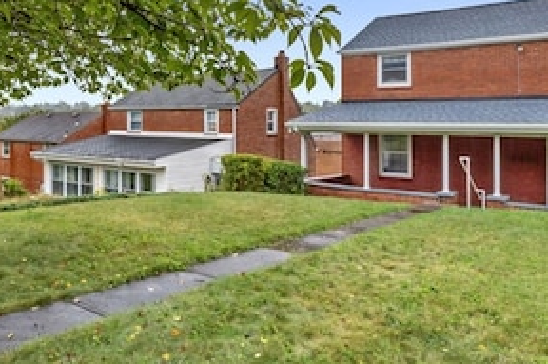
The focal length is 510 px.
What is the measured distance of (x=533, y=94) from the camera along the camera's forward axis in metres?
16.7

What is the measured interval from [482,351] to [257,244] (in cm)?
393

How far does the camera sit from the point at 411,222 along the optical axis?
957 centimetres

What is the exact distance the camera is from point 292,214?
10114 mm

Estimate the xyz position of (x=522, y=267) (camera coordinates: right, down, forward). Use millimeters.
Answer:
(2764, 916, 6684)

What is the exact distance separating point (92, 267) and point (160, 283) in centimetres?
101

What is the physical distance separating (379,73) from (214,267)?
545 inches

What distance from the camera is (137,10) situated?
278cm

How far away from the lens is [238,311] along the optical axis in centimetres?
486

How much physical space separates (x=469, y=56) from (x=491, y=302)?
44.8ft

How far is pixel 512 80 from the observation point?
16.9m

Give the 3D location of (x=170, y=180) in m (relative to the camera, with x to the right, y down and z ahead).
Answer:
(-4.57, -0.13, 21.94)

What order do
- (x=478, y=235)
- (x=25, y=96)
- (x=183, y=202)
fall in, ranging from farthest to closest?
(x=183, y=202), (x=478, y=235), (x=25, y=96)

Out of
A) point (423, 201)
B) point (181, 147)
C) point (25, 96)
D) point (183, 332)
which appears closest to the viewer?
point (183, 332)

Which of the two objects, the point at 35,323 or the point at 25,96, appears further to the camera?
the point at 25,96

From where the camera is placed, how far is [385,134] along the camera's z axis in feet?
57.8

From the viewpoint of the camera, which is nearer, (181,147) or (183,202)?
(183,202)

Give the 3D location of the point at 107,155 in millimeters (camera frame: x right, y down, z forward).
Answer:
(-7819, -1256, 23050)

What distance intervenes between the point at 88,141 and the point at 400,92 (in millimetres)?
16592

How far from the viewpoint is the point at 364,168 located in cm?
1831

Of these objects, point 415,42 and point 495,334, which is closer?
point 495,334

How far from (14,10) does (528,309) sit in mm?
5115

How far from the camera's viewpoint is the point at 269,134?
26484 millimetres
